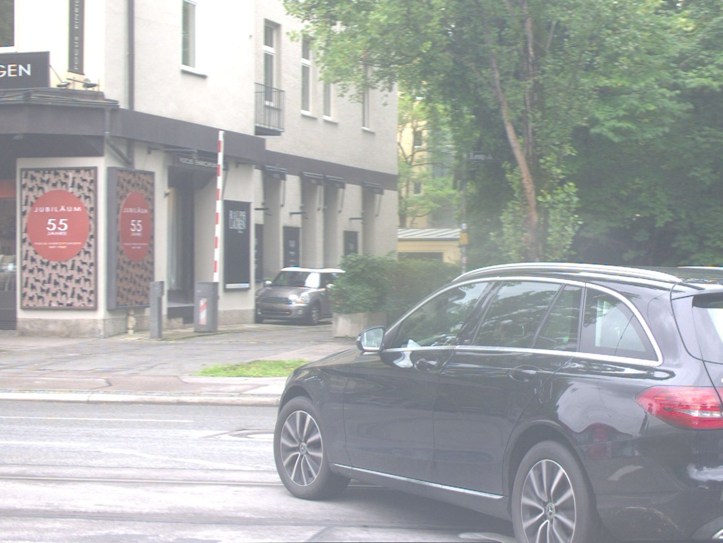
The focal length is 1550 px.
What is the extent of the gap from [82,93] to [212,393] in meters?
12.7

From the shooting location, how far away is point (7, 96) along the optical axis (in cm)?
3001

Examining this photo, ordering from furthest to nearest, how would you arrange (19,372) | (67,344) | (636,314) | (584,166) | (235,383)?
(67,344) > (584,166) > (19,372) > (235,383) > (636,314)

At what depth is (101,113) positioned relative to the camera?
29.9 meters

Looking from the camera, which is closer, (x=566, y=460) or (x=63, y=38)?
(x=566, y=460)

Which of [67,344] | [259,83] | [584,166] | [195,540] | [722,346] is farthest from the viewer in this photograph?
[259,83]

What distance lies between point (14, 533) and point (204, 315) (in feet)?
82.7

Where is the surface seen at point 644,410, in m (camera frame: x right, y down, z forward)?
(1.19, 0.58, 6.53)

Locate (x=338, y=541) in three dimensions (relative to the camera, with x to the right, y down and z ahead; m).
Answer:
(-0.13, 1.47, 8.51)

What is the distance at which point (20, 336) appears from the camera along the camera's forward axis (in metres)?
29.9

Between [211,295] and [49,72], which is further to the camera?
[211,295]

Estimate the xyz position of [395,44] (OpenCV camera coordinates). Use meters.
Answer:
(0.46, -3.08, 21.11)

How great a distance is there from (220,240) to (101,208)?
5.50m

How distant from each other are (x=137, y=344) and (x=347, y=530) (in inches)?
784

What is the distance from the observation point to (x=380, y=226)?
49.3 metres

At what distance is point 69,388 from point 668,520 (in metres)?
14.4

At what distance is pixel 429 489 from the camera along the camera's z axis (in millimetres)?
8459

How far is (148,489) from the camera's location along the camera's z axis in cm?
1047

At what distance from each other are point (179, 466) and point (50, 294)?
65.0 ft

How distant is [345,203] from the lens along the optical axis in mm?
46006

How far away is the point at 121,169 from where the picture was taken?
1194 inches

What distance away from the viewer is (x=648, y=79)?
1012 inches

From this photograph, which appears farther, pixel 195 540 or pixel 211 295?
pixel 211 295
